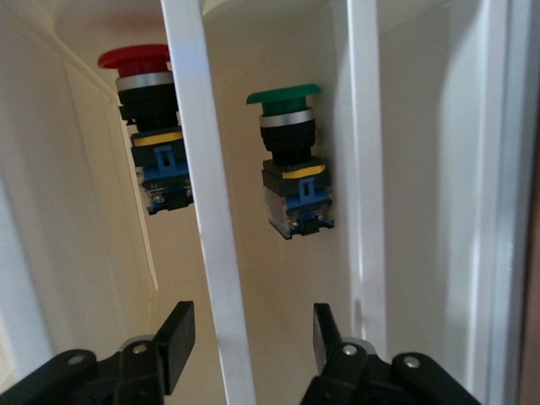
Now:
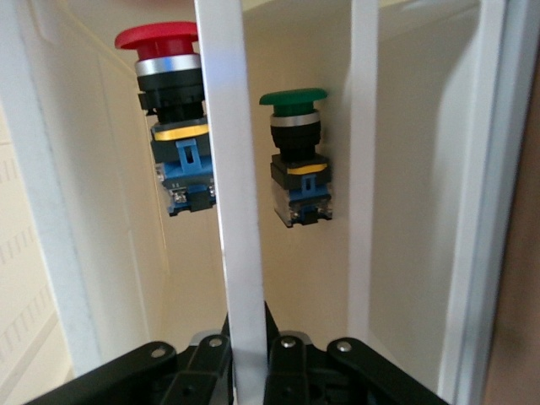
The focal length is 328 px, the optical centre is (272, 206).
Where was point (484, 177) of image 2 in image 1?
[498, 171]
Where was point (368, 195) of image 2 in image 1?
[375, 196]
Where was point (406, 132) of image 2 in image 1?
[406, 129]
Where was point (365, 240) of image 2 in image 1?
[375, 248]
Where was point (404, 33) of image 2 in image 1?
[397, 25]
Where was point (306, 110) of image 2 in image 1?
[298, 107]
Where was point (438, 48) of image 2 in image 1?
[436, 36]
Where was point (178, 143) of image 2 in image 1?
[155, 149]
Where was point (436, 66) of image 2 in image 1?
[435, 55]
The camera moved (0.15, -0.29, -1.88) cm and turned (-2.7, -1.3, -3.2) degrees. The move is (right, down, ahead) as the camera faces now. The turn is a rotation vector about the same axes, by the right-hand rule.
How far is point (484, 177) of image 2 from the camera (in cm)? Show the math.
Match in image 1: (498, 171)
Lens distortion: small
With the camera's turn undone = (498, 171) rotated by (2.7, 1.3, 3.2) degrees = (512, 168)
Shift in x = 512 - 484 = 28 px
Pixels from centre = 512 - 272 = 240 px
Depth = (focal length × move right - pixels from centre × move ahead) / shift = (328 × 0.15 - 240 × (-1.88)) / 28 = (49.2 - (-451.2)) / 28 = 500.4 / 28 = 17.9 cm
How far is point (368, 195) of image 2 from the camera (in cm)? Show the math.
Match in image 1: (375, 196)
Lens distortion: small
With the camera's turn undone = (375, 196) rotated by (2.7, 1.3, 3.2) degrees = (384, 186)
Shift in x = 384 - 368 = 16 px
Pixels from centre = 384 - 272 = 112 px
Depth = (focal length × move right - pixels from centre × move ahead) / shift = (328 × 0.15 - 112 × (-1.88)) / 16 = (49.2 - (-210.56)) / 16 = 259.76 / 16 = 16.2 cm
